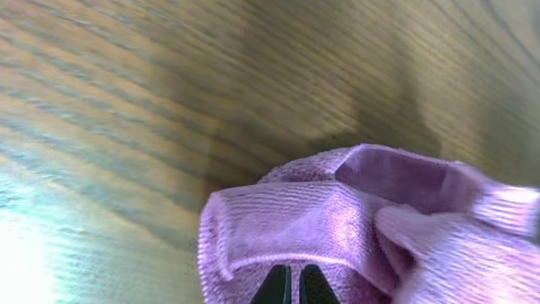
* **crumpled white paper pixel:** not in view
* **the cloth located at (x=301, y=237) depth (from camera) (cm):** 14.8
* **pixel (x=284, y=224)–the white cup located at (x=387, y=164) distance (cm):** not in frame
